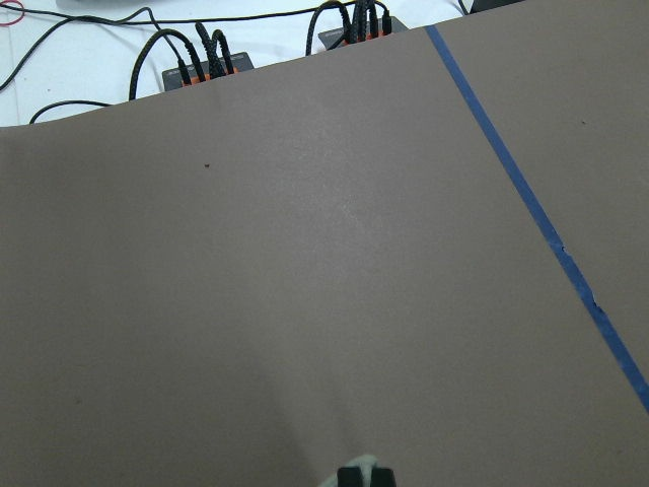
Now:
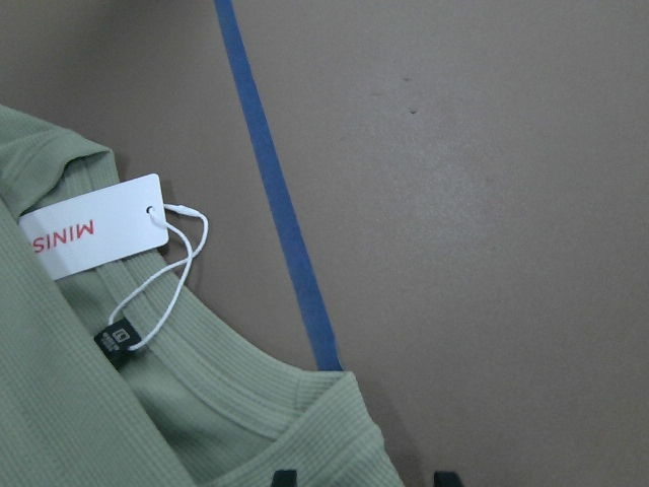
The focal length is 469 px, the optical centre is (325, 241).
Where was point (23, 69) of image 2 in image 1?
out of view
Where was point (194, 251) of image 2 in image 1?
out of view
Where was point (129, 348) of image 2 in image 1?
out of view
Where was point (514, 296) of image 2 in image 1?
out of view
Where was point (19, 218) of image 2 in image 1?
out of view
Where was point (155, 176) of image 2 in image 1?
out of view
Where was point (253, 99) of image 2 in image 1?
out of view
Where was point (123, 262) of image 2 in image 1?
out of view
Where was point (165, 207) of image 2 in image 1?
out of view
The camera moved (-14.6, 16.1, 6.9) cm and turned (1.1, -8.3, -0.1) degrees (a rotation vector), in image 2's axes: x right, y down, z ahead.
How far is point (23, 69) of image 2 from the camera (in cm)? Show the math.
Same point in image 1: out of view, so can't triangulate
Estimated depth: about 27.0 cm
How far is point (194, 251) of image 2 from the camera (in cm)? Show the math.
Same point in image 1: out of view, so can't triangulate
Estimated depth: about 20.6 cm
